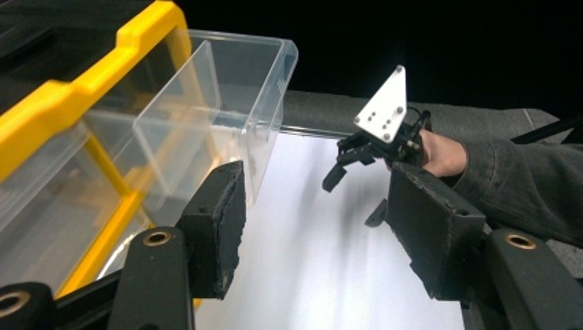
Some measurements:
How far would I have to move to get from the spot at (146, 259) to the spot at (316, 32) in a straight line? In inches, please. 58.5 inches
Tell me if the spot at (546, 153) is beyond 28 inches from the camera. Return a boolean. false
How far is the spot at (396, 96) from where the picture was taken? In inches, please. 13.3 inches
